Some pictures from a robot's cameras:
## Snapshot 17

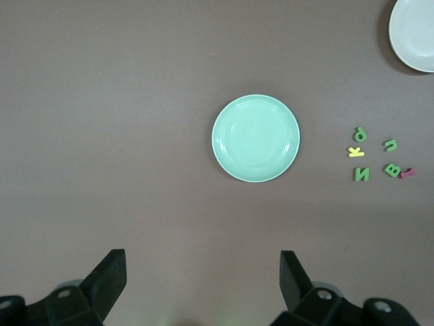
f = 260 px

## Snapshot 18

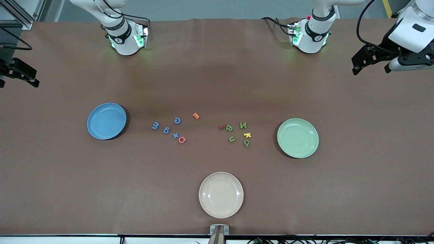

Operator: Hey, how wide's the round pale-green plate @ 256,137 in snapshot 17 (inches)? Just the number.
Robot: 7.9
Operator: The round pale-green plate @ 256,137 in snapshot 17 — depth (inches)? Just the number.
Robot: 24.4
